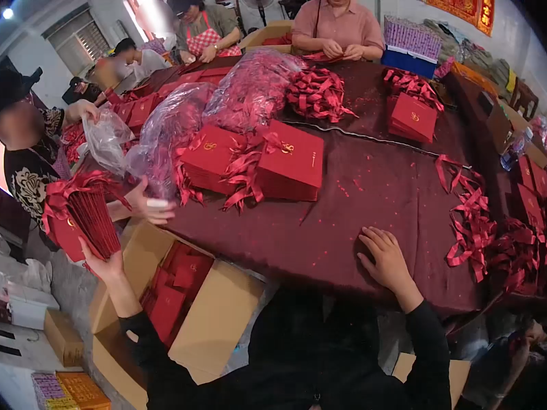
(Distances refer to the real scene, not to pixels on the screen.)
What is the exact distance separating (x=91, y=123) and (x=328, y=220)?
0.842 meters

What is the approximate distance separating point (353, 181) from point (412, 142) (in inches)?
9.39

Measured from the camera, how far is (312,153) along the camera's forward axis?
0.474m

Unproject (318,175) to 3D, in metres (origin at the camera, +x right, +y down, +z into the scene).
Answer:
(0.102, -0.067, 0.466)

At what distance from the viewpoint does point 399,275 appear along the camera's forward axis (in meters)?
0.334

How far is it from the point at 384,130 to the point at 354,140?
121 millimetres

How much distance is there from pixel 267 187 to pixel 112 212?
1.563 feet

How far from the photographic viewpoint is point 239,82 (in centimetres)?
55.4

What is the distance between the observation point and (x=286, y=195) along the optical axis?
480 millimetres

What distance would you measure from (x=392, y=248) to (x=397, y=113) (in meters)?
0.394

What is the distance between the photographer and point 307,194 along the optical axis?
0.472 meters

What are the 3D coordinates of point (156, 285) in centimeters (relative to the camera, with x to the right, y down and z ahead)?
(-49.8, 34.8, 75.1)

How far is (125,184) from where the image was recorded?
2.094ft

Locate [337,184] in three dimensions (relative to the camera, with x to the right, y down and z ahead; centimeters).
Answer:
(15.8, -5.0, 50.1)

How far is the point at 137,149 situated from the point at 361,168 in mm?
630

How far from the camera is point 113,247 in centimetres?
32.6

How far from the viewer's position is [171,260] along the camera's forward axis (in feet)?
2.709

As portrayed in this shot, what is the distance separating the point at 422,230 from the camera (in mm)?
410
